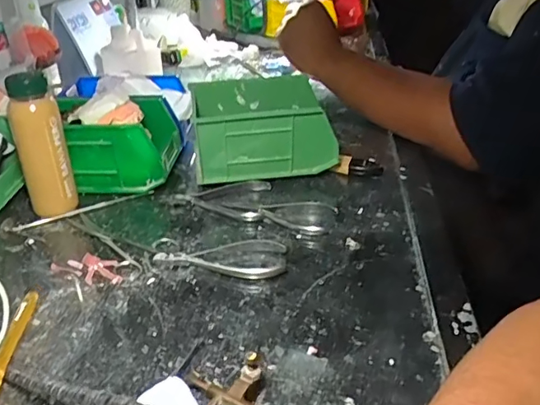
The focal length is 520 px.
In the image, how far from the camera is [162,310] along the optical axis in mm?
436

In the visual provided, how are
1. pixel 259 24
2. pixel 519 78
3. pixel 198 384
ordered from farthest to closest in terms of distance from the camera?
1. pixel 259 24
2. pixel 519 78
3. pixel 198 384

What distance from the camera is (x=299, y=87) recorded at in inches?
25.17

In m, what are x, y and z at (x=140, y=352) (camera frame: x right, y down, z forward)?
(-0.099, 0.115, 0.394)

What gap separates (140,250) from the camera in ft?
1.661

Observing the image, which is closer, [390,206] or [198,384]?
[198,384]

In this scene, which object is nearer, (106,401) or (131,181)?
(106,401)

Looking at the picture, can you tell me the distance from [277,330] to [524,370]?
7.15 inches

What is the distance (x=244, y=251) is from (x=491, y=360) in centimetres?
25.7

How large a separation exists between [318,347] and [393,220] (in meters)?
0.201

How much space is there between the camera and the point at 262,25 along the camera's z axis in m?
1.416

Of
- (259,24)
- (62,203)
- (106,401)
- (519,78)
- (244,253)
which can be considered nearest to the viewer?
(106,401)

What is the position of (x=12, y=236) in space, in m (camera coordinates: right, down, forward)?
(-0.269, 0.036, 0.532)

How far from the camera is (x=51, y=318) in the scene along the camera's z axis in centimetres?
42.7

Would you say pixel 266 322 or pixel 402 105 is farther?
pixel 402 105

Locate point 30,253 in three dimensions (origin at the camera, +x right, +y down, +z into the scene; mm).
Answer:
(-241, 51, 512)

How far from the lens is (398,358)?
1.271ft

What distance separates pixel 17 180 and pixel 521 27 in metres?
0.648

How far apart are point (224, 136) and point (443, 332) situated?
0.997 feet

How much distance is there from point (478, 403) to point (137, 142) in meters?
0.438

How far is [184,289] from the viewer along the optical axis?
46.0 cm

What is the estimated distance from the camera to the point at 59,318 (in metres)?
0.426

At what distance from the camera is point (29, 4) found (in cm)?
83.6
